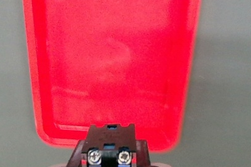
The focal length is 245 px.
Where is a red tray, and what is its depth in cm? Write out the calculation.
Pixel: (114, 44)
Edges: (27, 49), (192, 57)
Apparent size = sqrt((192 - 27)^2 + (57 - 49)^2) = 165 px
Actual size ≈ 26.8 cm
Depth = focal length * actual size / apparent size = 245 * 26.8 / 165 = 39.8 cm
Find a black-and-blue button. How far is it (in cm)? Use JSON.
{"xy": [109, 155], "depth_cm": 12.0}
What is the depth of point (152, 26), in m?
0.40
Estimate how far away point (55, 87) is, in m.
0.45
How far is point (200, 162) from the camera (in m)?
0.50
